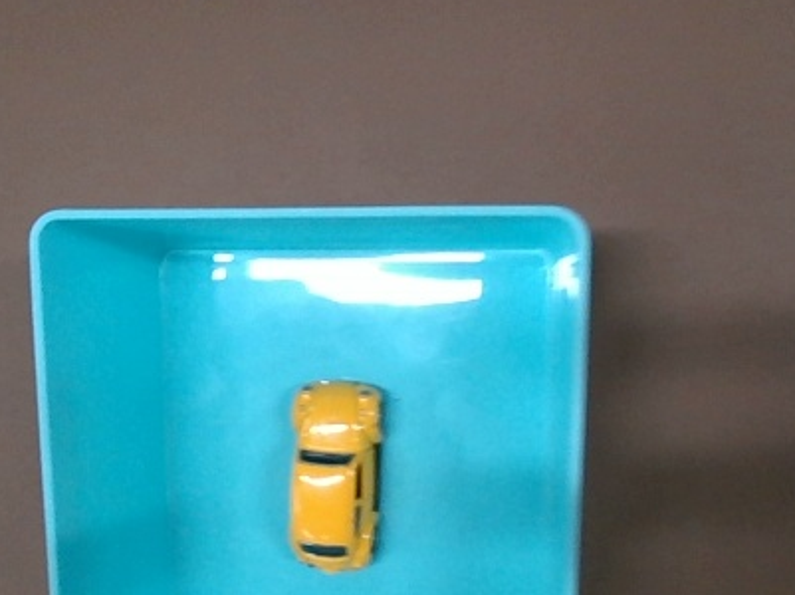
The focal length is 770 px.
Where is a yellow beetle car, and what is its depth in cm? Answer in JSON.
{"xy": [338, 417], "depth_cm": 40.0}
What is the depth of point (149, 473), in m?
0.427
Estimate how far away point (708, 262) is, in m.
0.402
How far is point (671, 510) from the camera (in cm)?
42.0
